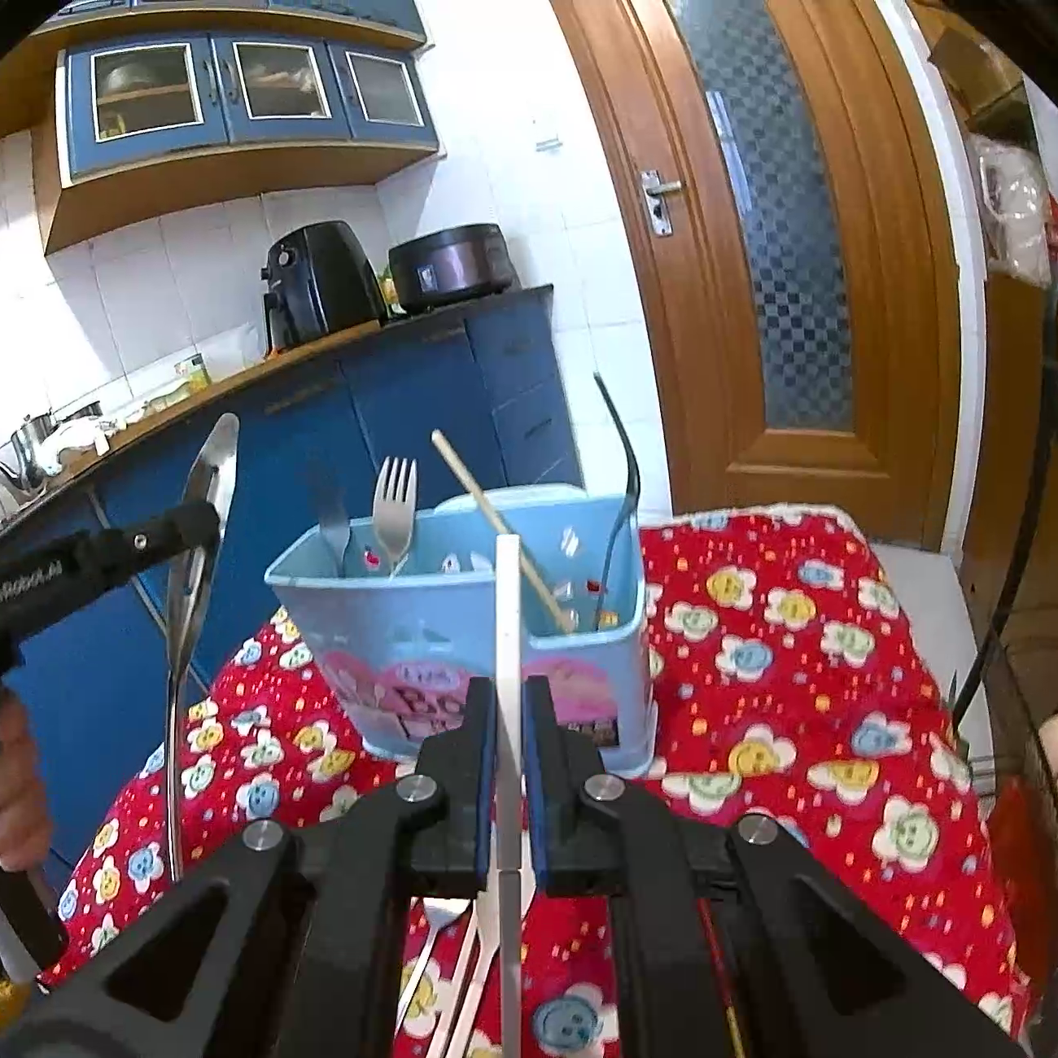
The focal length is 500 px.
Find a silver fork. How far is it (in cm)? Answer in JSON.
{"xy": [395, 509], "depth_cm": 27.0}
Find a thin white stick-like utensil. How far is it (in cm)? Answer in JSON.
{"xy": [507, 619], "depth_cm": 13.2}
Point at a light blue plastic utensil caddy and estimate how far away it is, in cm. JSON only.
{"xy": [454, 644], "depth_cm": 21.9}
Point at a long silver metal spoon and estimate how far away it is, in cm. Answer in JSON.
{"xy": [219, 459], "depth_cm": 19.0}
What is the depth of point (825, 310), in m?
0.919
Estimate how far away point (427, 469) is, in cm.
100.0
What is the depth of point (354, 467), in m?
0.842
